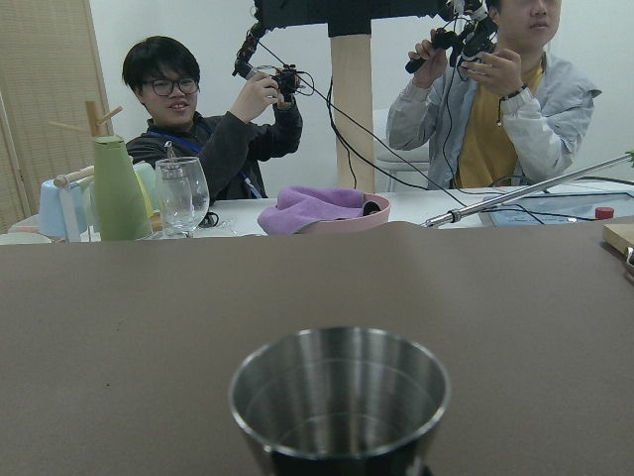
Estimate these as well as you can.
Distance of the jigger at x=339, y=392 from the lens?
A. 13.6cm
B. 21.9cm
B
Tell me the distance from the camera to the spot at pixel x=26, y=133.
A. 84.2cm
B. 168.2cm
B
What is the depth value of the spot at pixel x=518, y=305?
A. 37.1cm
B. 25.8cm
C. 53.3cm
A
